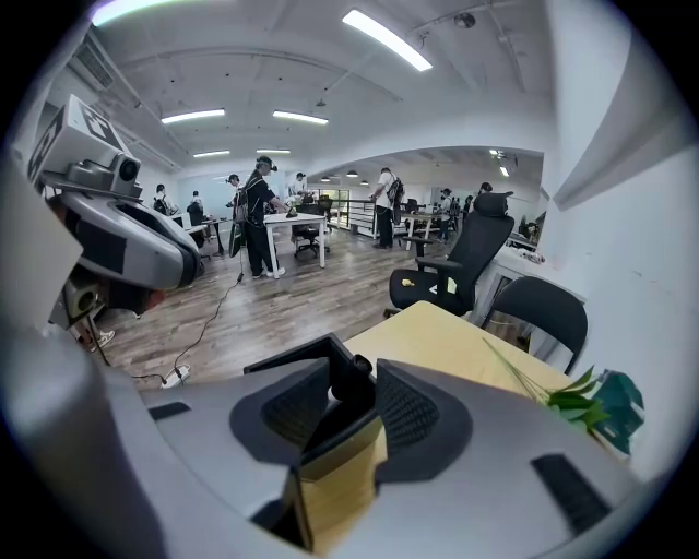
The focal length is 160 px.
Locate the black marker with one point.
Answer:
[347, 392]

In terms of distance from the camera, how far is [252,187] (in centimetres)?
168.9

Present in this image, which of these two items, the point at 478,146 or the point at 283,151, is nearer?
the point at 478,146

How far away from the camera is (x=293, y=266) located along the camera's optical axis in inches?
102.78

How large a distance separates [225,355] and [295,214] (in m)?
1.950

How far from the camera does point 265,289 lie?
6.438 ft

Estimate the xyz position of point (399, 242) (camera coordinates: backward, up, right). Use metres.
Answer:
(-4.040, 0.941, 1.172)

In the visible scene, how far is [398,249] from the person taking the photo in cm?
364.9

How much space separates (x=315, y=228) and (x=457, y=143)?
2993 millimetres

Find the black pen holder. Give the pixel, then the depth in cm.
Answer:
(318, 349), 15.3 cm

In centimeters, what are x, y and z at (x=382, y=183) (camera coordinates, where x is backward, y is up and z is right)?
(-287.1, 183.4, 57.3)

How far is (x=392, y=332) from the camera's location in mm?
341

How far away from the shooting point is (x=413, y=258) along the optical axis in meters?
3.190

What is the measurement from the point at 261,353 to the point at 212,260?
287.4 centimetres

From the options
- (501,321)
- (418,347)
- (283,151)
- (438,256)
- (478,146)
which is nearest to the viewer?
(418,347)

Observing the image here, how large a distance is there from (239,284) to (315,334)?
4.820ft

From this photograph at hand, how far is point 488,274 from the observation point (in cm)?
82.3

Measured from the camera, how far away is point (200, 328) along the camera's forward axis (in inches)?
49.26

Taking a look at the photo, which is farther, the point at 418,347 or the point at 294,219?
the point at 294,219
